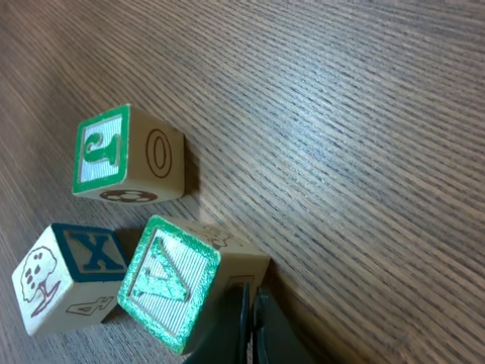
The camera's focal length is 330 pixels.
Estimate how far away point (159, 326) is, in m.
0.088
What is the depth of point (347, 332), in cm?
9.4
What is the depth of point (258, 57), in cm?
13.0
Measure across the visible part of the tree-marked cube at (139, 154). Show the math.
Real size ≈ 4.1 cm
Edges: (75, 154), (183, 154)
Size in pixels = 183 - 75 = 108 px
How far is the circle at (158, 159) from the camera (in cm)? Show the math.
Real size ≈ 1.8 cm
Edges: (156, 129), (160, 177)
Size in pixels = sqrt((160 - 156)^2 + (177 - 129)^2) = 48 px
Distance from the camera = focal length * real size / size in pixels = 330 * 1.8 / 48 = 12.4 cm
